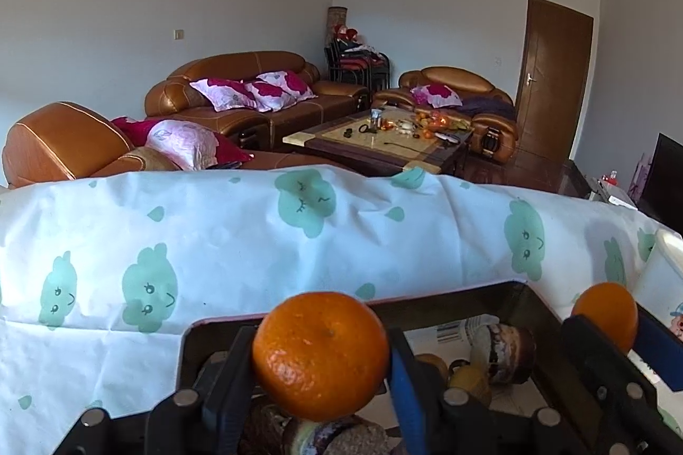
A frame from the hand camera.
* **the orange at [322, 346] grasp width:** 43 millimetres
